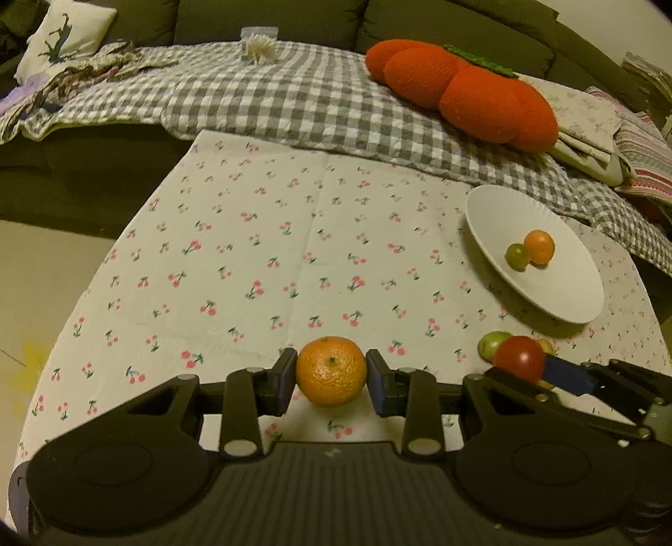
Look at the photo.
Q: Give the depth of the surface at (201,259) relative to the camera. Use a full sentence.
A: The surface at (201,259) lies at roughly 263 mm from the camera.
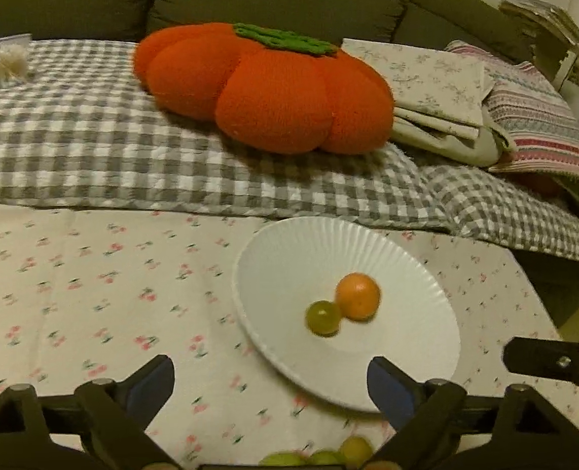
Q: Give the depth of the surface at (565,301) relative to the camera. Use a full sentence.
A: The surface at (565,301) lies at roughly 824 mm from the camera.
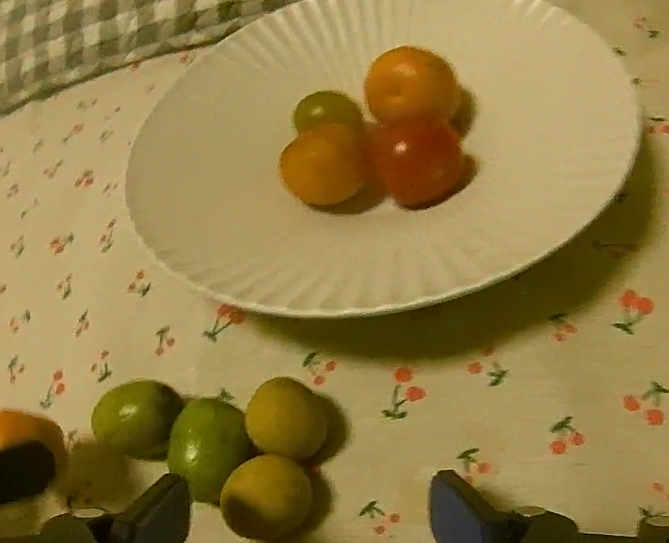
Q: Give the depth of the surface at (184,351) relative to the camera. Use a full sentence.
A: The surface at (184,351) lies at roughly 232 mm from the camera.
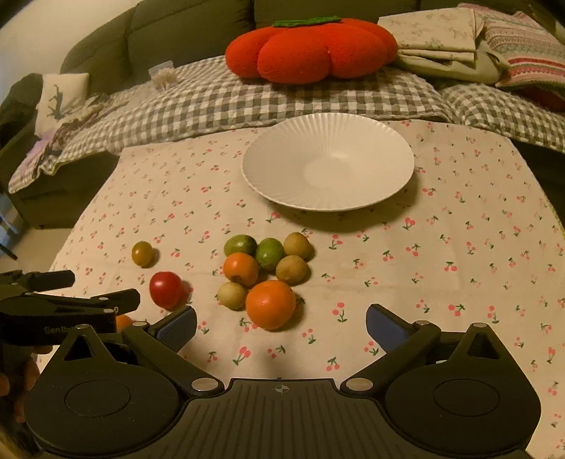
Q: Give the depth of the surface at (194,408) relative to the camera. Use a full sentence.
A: The surface at (194,408) lies at roughly 47 mm from the camera.
